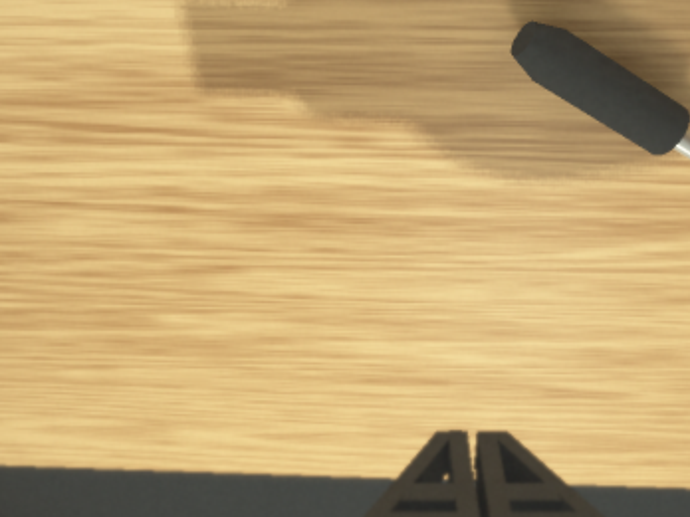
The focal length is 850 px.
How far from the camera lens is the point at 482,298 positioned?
0.240 meters

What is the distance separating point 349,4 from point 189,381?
6.10 inches

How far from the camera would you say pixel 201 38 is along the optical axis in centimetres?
18.3

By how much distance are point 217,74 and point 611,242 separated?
109 millimetres

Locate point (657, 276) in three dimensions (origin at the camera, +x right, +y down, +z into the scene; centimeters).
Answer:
(8.5, 0.5, 22.6)

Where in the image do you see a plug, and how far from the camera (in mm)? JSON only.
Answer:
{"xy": [605, 92], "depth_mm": 169}

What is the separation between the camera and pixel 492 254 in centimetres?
22.6

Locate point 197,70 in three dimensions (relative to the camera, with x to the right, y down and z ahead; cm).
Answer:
(-3.3, -4.2, 19.0)

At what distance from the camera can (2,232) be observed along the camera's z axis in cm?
23.8

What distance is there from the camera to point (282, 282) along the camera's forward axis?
0.243 meters

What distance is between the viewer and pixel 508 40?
17.6cm

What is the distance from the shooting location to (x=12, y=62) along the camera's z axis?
19.4 centimetres

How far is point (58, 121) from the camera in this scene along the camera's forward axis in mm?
206
